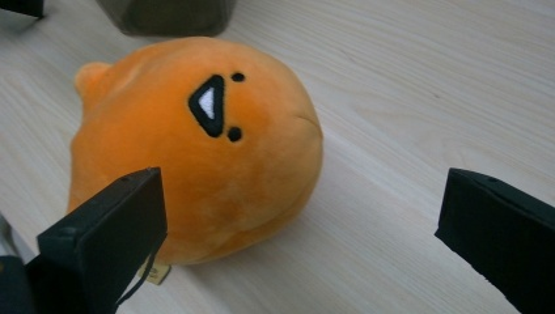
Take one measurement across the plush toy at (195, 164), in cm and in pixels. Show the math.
Physical size: about 11.3 cm
Endpoints: (190, 263), (202, 38)
Apparent size = sqrt((202 - 190)^2 + (263 - 38)^2) = 225 px
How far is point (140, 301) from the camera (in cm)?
17.9
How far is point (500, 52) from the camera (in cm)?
28.0
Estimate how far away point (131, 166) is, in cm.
11.3
